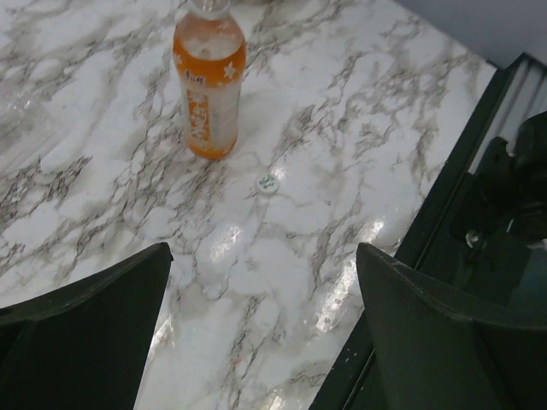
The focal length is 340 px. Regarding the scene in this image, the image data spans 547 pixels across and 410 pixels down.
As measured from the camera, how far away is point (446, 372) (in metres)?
0.072

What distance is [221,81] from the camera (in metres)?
0.286

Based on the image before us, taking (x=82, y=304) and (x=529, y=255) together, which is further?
(x=529, y=255)

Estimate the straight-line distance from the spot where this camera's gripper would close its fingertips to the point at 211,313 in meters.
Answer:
0.248

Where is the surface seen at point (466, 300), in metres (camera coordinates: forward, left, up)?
(0.084, -0.048, -0.023)

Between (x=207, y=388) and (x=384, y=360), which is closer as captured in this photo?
(x=384, y=360)

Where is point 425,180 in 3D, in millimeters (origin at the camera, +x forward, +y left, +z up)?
(479, -215, 41)

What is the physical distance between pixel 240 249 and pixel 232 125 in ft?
0.470

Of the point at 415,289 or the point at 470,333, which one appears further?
the point at 415,289

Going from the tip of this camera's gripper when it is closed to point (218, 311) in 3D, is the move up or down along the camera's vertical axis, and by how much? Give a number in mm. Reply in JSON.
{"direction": "down", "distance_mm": 95}

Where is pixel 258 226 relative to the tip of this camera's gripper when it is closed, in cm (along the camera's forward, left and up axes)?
(26.3, 1.5, -0.3)

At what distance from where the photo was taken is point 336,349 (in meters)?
0.378

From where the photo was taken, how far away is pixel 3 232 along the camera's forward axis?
1.180 ft

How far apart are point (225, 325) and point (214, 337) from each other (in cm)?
1.7

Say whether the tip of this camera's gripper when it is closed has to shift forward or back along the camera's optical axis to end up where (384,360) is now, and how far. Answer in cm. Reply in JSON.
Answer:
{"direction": "back", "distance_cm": 3.6}

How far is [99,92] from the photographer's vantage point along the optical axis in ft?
1.438

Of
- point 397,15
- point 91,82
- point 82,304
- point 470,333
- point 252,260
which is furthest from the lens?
point 397,15

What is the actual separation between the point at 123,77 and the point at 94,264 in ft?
0.840

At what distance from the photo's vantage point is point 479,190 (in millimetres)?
476

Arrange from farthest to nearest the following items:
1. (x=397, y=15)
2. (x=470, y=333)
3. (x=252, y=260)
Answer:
(x=397, y=15), (x=252, y=260), (x=470, y=333)

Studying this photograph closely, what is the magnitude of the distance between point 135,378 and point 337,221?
1.133ft

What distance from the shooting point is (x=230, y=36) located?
0.271 meters

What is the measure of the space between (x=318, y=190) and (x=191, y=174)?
165 mm

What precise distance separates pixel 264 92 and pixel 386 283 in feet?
1.390

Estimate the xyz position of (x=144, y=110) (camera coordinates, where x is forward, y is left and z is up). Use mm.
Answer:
(440, 174, 130)

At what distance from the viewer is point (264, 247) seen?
40.4 centimetres

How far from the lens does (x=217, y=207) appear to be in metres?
0.412
